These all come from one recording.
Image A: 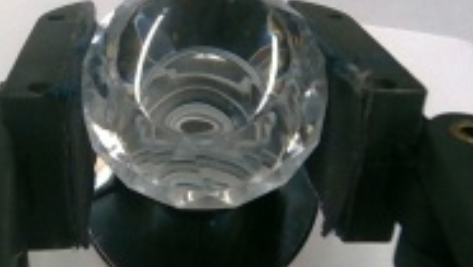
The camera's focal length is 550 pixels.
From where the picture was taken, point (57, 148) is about 0.077 m away.
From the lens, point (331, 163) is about 0.091 m away.
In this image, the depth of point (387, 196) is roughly 0.087 m.
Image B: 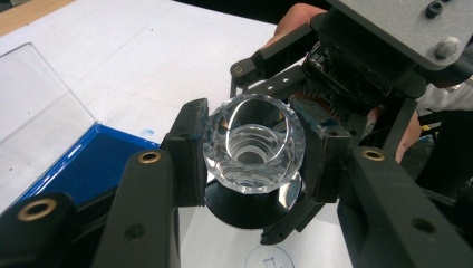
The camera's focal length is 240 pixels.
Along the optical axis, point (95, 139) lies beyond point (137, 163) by 0.154 m.
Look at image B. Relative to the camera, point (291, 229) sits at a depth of 0.128 m.
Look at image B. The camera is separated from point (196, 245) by 0.192 m.
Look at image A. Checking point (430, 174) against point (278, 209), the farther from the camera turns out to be point (278, 209).
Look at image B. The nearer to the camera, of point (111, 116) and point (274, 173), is point (274, 173).
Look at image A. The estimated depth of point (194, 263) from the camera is 0.103 m.
